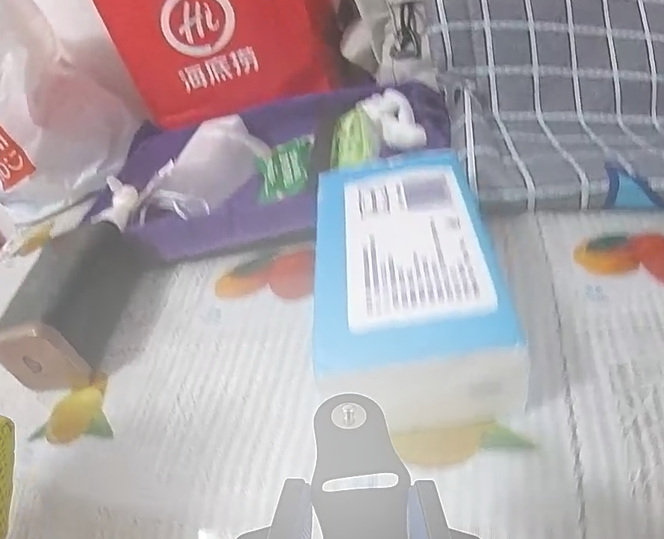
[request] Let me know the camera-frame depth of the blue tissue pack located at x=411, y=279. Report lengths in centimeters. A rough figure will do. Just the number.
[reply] 21
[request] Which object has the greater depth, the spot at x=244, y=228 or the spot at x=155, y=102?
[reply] spot at x=155, y=102
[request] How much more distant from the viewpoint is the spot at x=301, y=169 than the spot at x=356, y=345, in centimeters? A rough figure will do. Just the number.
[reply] 19
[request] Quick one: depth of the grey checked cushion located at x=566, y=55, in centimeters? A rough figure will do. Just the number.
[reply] 36
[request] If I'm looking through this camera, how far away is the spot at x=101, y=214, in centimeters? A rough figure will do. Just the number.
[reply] 44
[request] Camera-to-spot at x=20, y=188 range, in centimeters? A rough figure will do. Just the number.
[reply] 52
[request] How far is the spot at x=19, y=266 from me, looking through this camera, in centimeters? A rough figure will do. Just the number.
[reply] 50
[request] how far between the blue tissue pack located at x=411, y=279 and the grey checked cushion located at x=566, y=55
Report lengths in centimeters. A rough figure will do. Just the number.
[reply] 31
